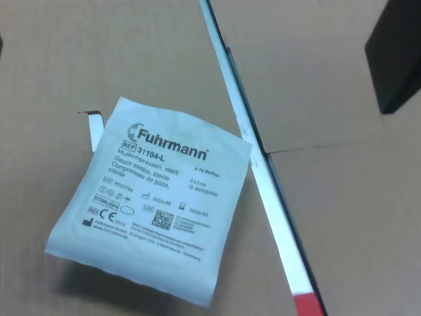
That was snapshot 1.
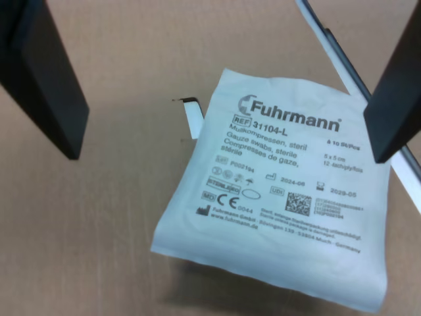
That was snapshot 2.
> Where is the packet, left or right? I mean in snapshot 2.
Right.
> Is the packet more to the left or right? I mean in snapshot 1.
Left.
